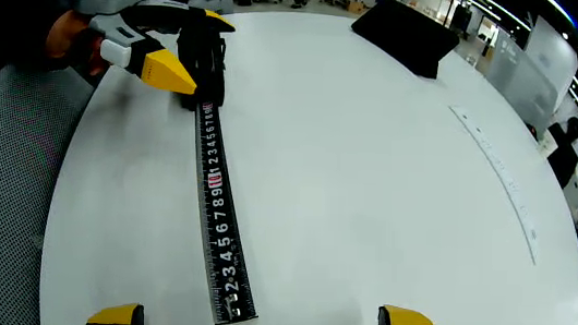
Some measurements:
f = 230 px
I'd like to know the width of the blade. Use centimeters. 2.4
